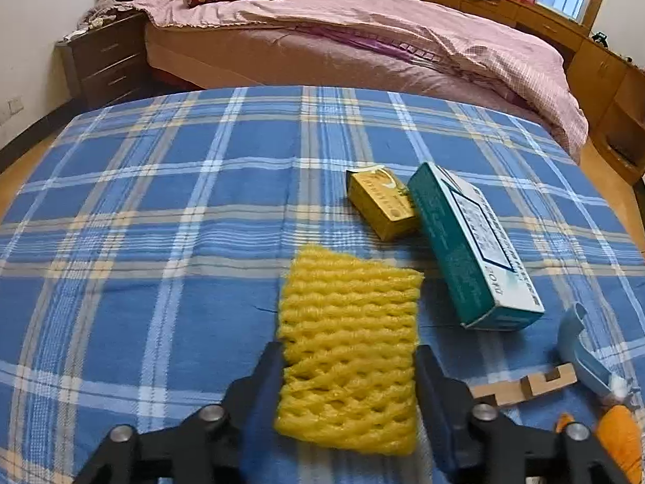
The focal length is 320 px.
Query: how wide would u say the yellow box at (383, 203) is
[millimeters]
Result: 30
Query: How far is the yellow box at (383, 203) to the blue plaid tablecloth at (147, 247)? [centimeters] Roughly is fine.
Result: 13
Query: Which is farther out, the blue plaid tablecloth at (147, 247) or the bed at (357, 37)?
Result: bed
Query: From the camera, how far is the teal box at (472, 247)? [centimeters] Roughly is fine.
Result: 13
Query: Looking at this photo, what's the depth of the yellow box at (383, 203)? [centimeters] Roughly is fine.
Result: 17
